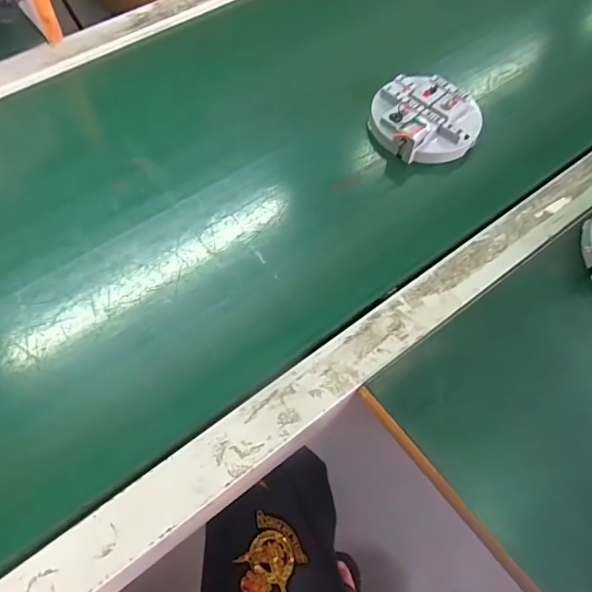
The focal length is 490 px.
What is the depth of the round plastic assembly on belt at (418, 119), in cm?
47.5
